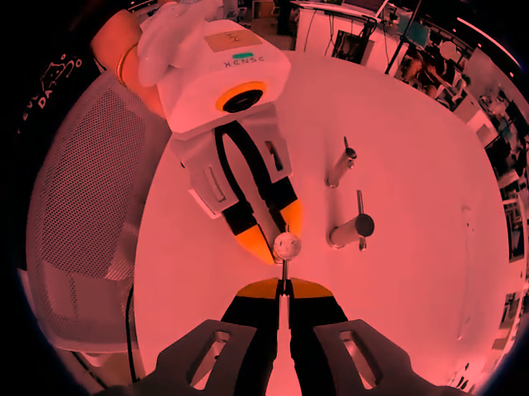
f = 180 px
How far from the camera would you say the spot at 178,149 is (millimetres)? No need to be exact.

103

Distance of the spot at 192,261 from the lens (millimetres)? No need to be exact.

168

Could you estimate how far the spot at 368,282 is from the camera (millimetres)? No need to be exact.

165

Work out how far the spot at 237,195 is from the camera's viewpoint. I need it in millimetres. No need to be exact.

125

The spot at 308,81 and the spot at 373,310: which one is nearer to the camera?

spot at 373,310

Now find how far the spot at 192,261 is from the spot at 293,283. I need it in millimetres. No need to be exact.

122

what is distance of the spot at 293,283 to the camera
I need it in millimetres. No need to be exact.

100

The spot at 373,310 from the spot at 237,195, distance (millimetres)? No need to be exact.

197

